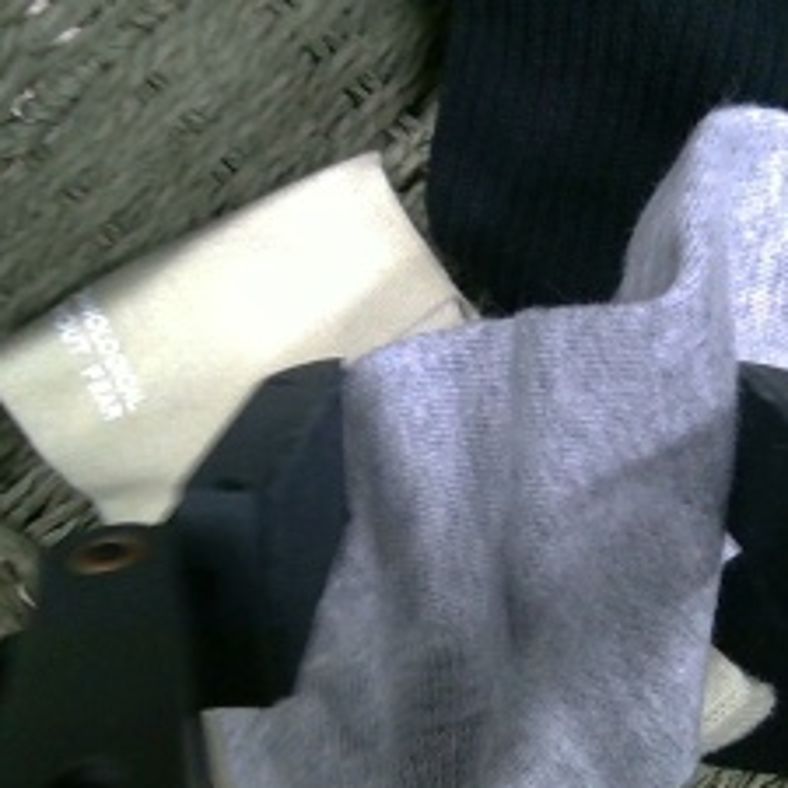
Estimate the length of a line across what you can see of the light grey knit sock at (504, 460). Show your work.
True size ≈ 5.2 cm
Edge pixels: (349, 382), (721, 570)
Size in pixels = √((721 - 349)² + (570 - 382)²) = 417 px
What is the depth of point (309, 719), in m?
0.11
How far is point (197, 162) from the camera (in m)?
0.14
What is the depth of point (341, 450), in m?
0.10
